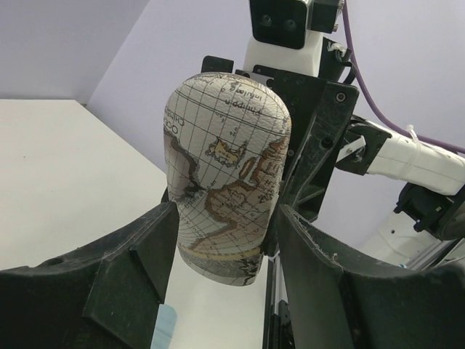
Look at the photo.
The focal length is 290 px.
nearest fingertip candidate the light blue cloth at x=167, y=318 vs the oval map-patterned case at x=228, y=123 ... the oval map-patterned case
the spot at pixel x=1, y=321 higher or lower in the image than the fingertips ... lower
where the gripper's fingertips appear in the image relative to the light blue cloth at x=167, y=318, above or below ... above
